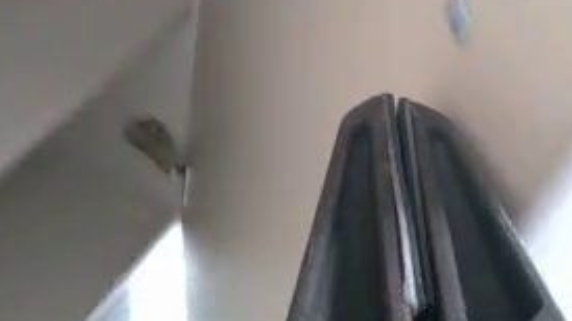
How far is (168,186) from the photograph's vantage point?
27.85 inches

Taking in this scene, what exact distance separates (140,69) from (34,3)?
0.121 m

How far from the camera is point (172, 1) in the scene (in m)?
0.534

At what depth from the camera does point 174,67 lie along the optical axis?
59.6cm

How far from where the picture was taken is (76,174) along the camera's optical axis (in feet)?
2.417

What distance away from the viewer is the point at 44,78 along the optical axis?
45.8 cm

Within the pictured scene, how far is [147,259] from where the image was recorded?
694 millimetres

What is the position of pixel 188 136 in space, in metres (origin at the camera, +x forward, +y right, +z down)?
(0.628, -0.086, -0.022)

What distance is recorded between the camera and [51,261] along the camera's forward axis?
0.669 metres

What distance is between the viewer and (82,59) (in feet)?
1.557

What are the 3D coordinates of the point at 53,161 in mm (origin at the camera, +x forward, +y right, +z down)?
(734, -240, 1)

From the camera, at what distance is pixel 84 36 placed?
1.609 ft

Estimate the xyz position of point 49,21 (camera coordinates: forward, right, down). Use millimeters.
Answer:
(496, -165, -98)
